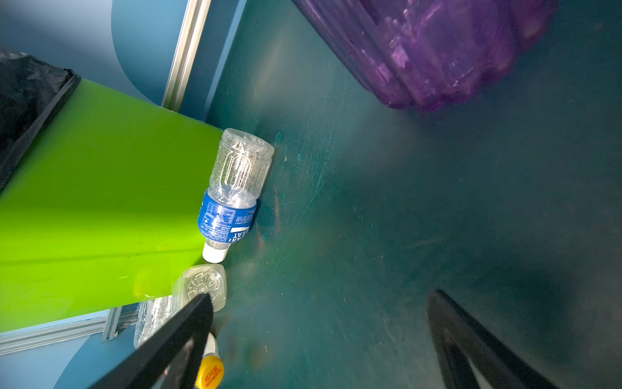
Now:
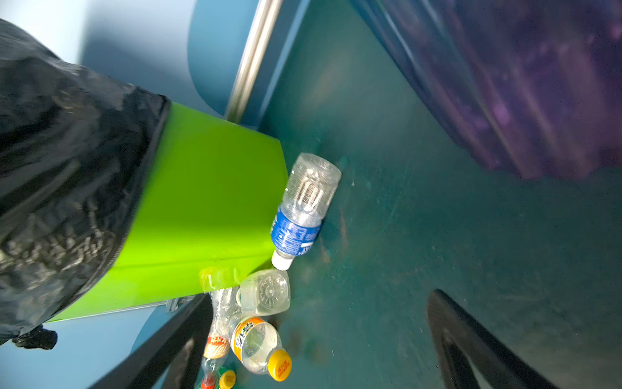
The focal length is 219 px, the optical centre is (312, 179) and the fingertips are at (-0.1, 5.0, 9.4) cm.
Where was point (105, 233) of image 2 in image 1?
out of view
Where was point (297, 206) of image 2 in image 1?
[223, 185]
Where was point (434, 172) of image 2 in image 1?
[354, 130]
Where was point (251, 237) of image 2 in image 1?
[176, 226]
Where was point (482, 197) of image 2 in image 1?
[394, 145]
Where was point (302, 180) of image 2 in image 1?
[227, 154]
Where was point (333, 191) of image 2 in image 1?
[266, 169]
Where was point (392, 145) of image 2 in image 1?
[318, 111]
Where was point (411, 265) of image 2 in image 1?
[336, 232]
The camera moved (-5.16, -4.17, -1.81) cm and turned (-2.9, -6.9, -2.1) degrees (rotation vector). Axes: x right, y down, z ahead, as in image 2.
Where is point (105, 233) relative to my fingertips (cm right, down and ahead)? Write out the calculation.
In image 1: out of view, so can't triangulate
Depth by eye ≈ 21.3 cm
Right of the camera ≈ -20.3 cm
Down from the camera ≈ 5.0 cm
Offset = (right, down, depth) - fingertips = (-20.3, 5.0, 21.3) - (-0.1, 5.0, 9.4) = (-20.2, 0.0, 11.9) cm
Between the fingers? no
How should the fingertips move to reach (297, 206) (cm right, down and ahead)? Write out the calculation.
In image 1: (223, 185)
Lens distortion: small
Corrected for the turn = (223, 185) rotated by (2.9, 6.9, 2.1) degrees = (252, 171)
Shift in x = 252 - 297 = -45 px
Pixels from centre = 252 - 312 = -60 px
Depth = (focal length * move right - pixels from centre * move ahead) / shift = (219 * (-5.16) - (-60) * (-1.81)) / (-45) = (-1130.04 - 108.6) / (-45) = -1238.64 / (-45) = 27.5 cm
Right of the camera ≈ -1.9 cm
Down from the camera ≈ 3.2 cm
Offset = (right, down, depth) - fingertips = (-1.9, 3.2, 27.5) - (-0.1, 5.0, 9.4) = (-1.8, -1.8, 18.1) cm
Between the fingers? no
